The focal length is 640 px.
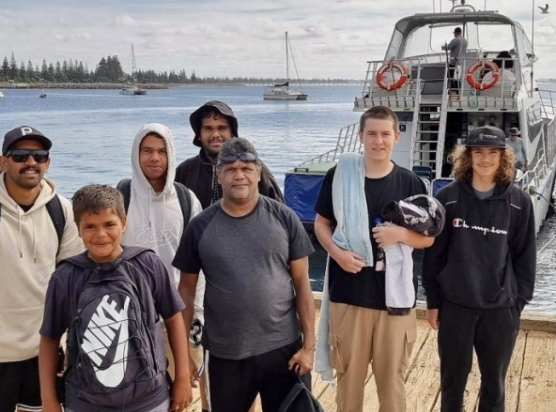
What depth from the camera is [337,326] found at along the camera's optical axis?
3183 millimetres

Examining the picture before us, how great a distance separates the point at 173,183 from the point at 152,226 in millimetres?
239

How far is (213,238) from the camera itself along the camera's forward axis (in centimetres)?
268

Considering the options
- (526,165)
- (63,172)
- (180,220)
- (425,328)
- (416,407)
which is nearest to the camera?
(180,220)

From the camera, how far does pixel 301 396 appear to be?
270 centimetres

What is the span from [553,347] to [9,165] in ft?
13.1

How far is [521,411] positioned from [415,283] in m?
1.36

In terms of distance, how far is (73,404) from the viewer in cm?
241

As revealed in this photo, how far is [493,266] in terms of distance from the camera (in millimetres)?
3116

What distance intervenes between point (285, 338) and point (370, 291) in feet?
1.74

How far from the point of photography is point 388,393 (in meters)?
3.16

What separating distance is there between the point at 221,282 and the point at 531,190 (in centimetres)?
953

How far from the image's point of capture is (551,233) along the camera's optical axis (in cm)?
1456

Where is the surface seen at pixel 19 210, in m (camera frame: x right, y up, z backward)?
(-1.08, -0.02, -2.65)

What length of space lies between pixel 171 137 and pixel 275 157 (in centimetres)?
3052

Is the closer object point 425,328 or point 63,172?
point 425,328

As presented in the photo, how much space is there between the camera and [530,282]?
317cm

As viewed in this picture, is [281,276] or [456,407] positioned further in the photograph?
[456,407]

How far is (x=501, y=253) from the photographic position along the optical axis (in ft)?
10.3

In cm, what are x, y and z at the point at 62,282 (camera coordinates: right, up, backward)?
(-82, -29, -241)

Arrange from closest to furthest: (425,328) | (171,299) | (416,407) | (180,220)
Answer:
(171,299)
(180,220)
(416,407)
(425,328)

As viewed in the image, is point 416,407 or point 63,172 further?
point 63,172

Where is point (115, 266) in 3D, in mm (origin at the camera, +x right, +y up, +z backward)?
(-618, -229, -2434)
